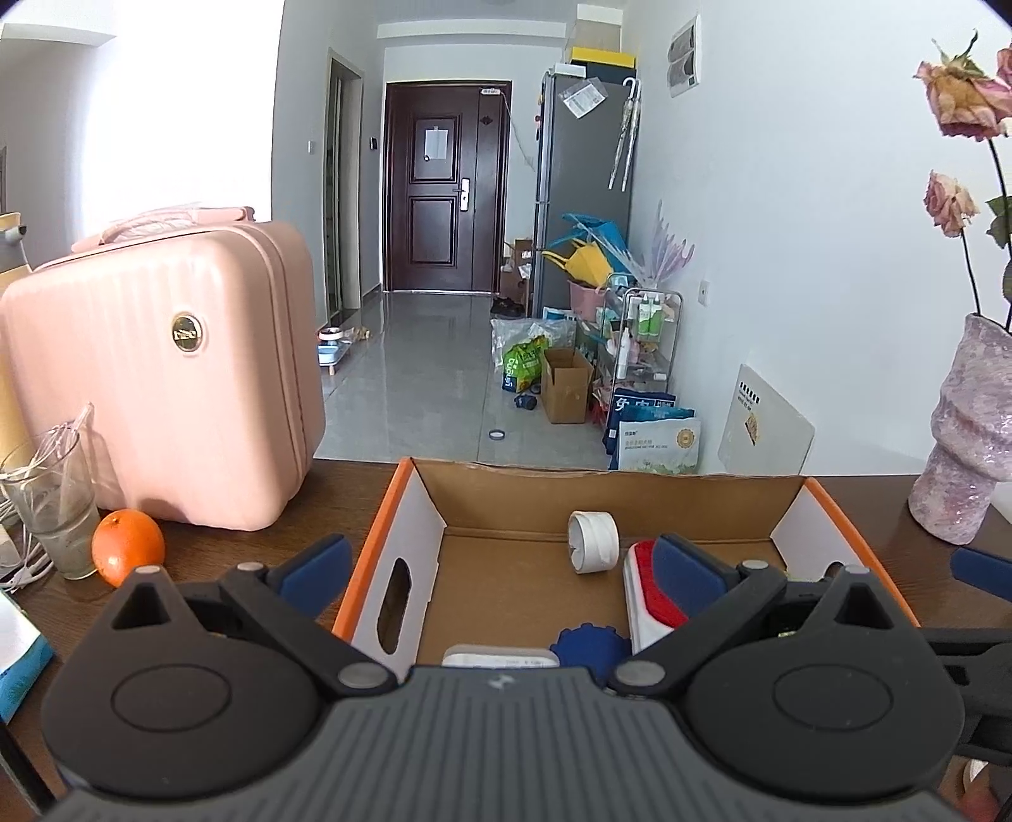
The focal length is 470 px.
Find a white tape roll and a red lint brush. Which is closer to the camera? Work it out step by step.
White tape roll: pixel (592, 541), depth ≈ 31.1 cm
Red lint brush: pixel (639, 600), depth ≈ 24.7 cm
Comparison: 24.7 < 31.1
Closer: red lint brush
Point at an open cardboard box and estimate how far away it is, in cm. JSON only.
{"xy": [419, 518], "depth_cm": 31.7}
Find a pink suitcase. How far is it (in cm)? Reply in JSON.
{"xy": [165, 372], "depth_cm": 25.8}
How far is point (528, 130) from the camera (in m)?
3.727
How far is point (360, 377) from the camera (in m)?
2.585
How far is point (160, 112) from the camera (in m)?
1.723
